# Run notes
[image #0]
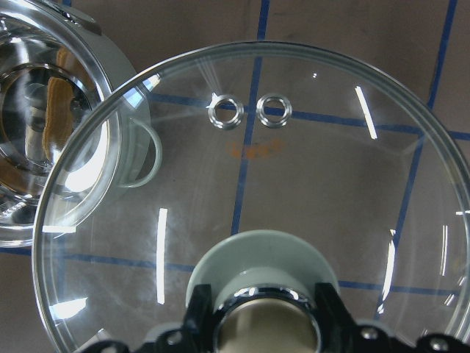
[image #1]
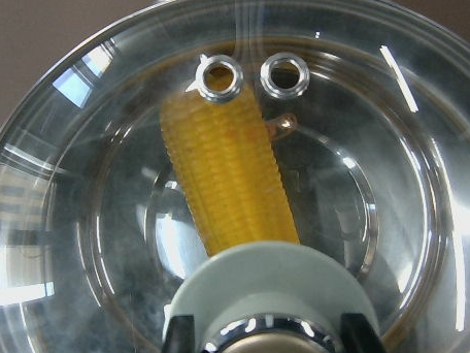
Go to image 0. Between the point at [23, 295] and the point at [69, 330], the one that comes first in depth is the point at [69, 330].
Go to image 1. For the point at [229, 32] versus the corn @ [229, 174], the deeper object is the corn @ [229, 174].
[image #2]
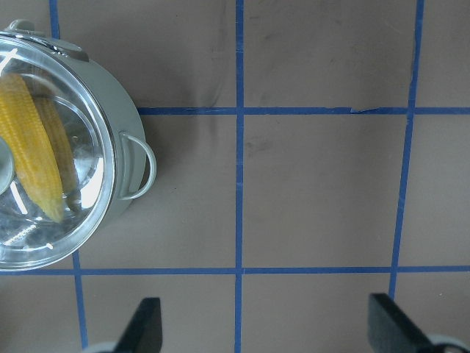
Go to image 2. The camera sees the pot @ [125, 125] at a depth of 14.8 inches.
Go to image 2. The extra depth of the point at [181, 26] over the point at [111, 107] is 3.3 inches.
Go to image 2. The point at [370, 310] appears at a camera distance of 5.7 inches.
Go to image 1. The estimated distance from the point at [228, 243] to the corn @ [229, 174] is 1.3 inches.
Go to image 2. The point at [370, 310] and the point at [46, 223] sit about 14.1 inches from each other.
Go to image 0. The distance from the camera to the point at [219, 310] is 5.1 inches.
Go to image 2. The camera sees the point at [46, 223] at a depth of 14.8 inches.
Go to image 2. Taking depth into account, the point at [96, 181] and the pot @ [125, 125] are 3.4 inches apart.
